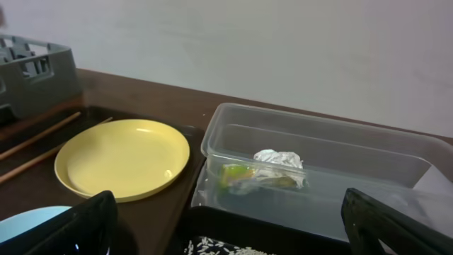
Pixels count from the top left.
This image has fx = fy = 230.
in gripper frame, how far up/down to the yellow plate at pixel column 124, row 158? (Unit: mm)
Down by 123 millimetres.
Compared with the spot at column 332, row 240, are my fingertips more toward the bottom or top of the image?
Top.
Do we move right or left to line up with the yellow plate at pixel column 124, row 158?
Left.
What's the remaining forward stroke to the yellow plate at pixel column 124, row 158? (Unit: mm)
233 millimetres.
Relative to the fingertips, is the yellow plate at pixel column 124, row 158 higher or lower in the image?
Higher.
